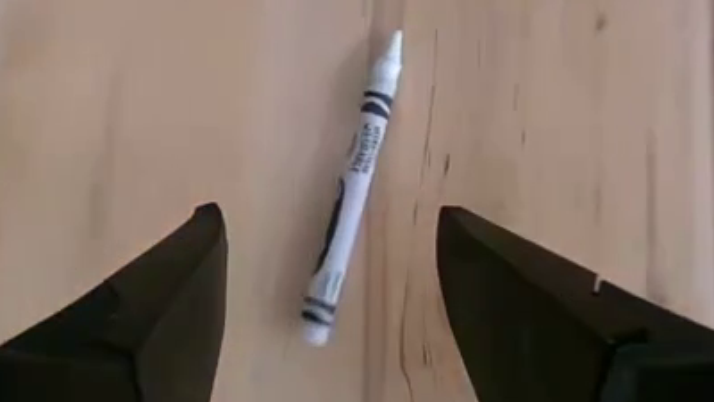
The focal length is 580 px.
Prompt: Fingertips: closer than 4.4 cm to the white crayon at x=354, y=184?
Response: nope

